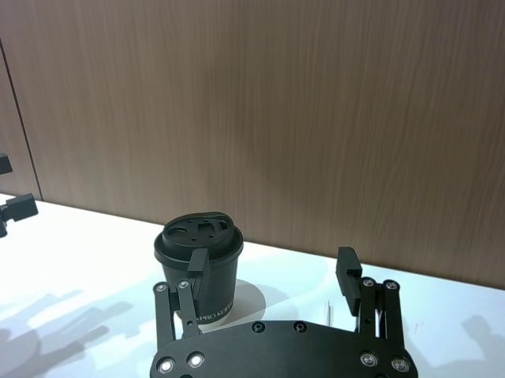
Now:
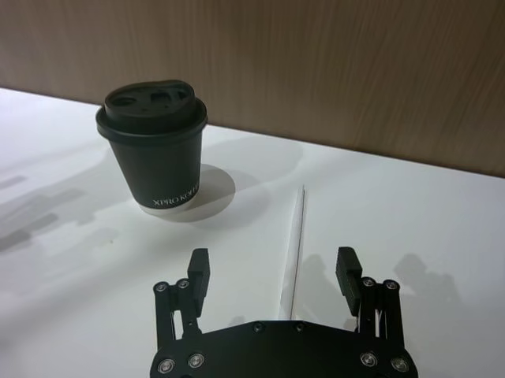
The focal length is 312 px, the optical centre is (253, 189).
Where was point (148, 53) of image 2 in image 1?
[193, 182]
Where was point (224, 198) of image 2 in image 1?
[255, 313]
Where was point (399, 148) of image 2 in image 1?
[418, 263]
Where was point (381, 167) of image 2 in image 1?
[402, 282]
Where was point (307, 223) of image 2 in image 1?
hidden
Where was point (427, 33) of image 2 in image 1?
[424, 169]
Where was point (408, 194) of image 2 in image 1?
[431, 311]
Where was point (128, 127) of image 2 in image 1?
[180, 255]
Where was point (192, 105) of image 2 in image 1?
[232, 235]
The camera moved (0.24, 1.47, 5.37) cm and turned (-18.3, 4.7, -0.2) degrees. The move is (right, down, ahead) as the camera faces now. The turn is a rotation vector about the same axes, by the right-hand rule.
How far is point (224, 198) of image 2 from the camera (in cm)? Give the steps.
Same point in image 1: (255, 313)
Lens distortion: small
With the camera's turn undone = (255, 313) rotated by (18.3, -4.7, 0.2) degrees = (230, 207)
Shift in y = 207 - 198 = 9 px, too small to triangulate
Depth by eye: about 32.5 cm
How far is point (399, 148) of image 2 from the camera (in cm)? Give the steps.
Same point in image 1: (418, 263)
Lens distortion: small
With the camera's turn undone = (418, 263) rotated by (18.3, -4.7, 0.2) degrees = (383, 162)
Shift in x = 383 - 399 = -16 px
Pixels from centre = 383 - 253 = 130 px
Depth = (focal length * move right - pixels from centre * move ahead) / shift = (312 * 0.24 - 130 * 5.37) / (-16) = (74.88 - 698.1) / (-16) = -623.22 / (-16) = 39.0 cm
